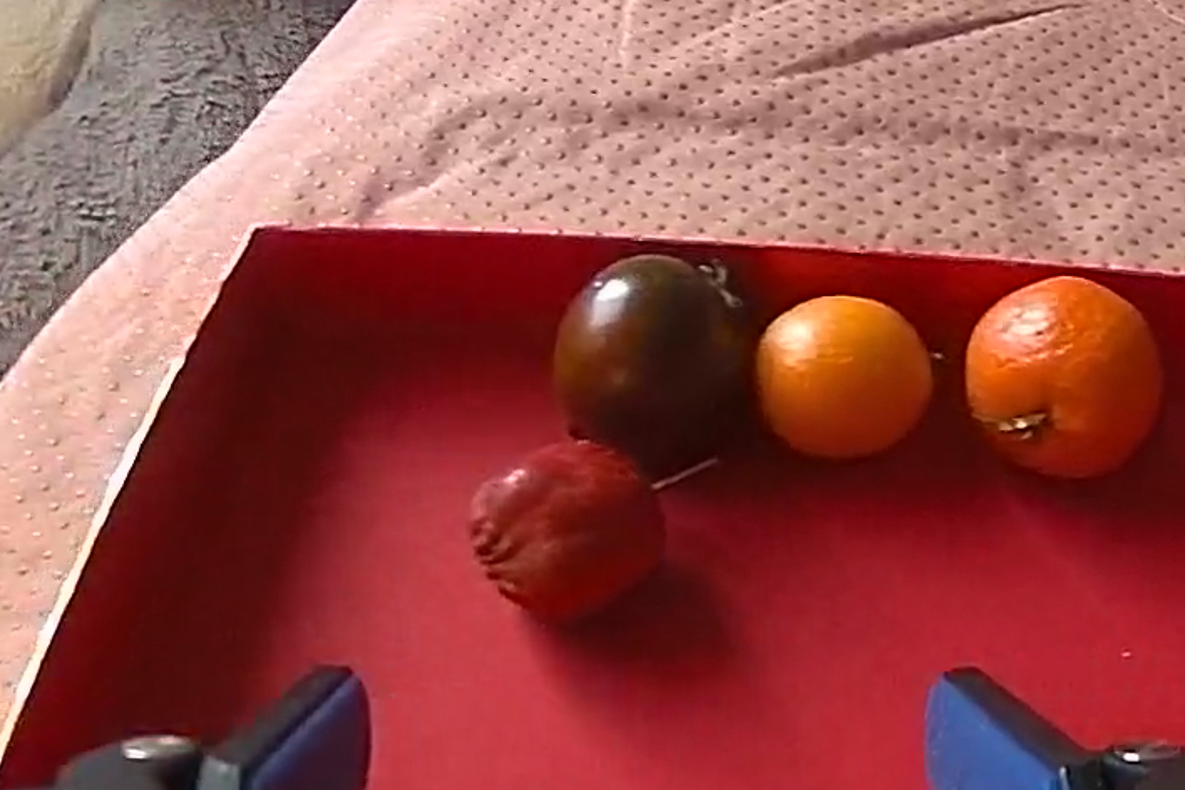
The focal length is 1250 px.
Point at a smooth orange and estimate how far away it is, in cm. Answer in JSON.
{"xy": [846, 379], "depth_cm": 24.1}
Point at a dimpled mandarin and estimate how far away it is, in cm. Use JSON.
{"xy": [1063, 379], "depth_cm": 23.1}
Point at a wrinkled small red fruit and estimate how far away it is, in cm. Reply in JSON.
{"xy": [564, 531], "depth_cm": 21.3}
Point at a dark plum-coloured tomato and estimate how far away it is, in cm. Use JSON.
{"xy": [653, 360], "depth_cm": 23.7}
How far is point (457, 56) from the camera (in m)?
0.36
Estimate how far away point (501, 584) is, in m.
0.22
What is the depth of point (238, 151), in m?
0.36
